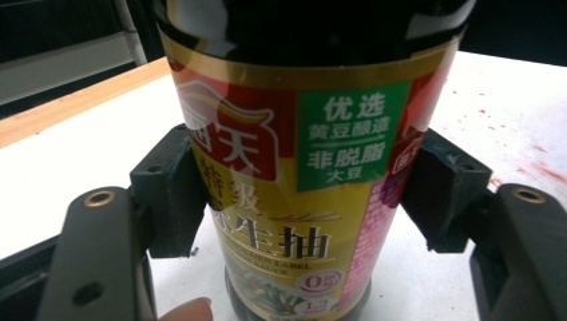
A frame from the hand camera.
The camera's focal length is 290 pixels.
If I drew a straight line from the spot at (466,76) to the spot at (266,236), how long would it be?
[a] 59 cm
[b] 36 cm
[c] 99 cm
[b]
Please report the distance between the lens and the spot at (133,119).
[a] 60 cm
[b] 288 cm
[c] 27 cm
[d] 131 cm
[c]
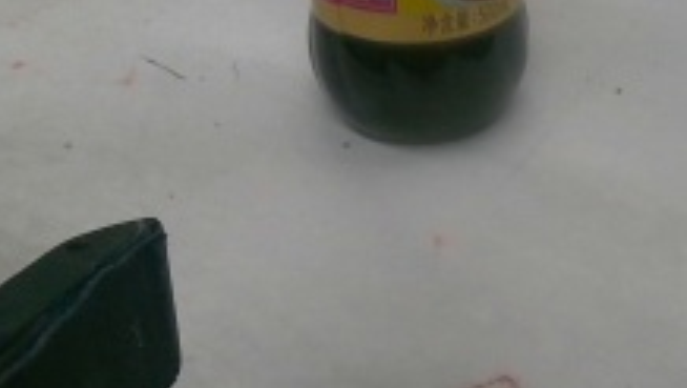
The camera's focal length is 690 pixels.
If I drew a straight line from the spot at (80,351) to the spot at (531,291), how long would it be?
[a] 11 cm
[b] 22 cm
[a]
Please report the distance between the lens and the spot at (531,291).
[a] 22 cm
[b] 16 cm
[b]
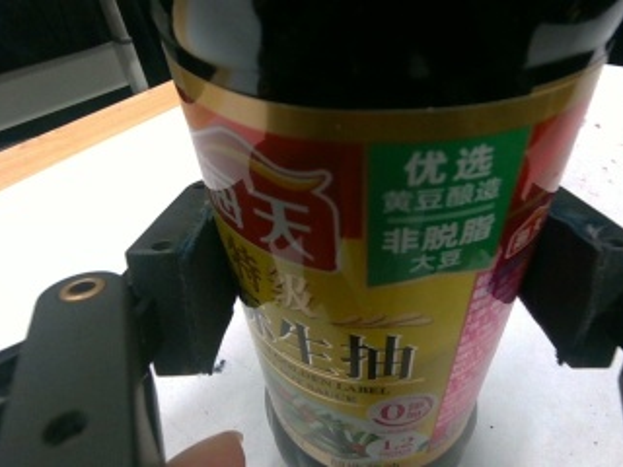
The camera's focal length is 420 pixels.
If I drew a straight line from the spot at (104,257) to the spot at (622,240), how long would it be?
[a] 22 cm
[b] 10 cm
[a]
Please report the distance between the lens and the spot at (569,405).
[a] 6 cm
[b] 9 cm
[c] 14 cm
[c]
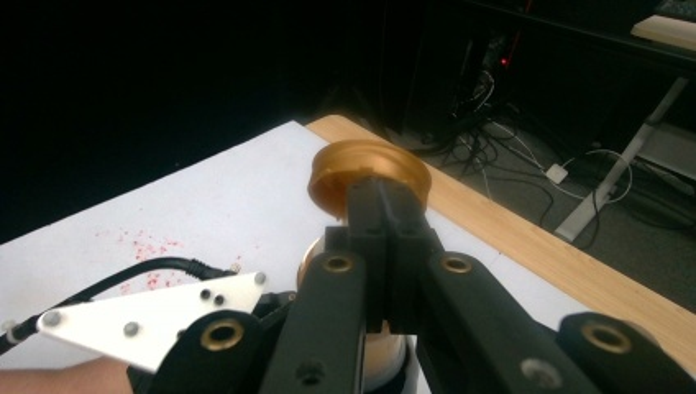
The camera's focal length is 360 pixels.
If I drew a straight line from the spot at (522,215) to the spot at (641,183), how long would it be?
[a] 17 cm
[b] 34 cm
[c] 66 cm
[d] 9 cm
[c]
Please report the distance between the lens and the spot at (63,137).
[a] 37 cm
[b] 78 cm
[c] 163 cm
[b]
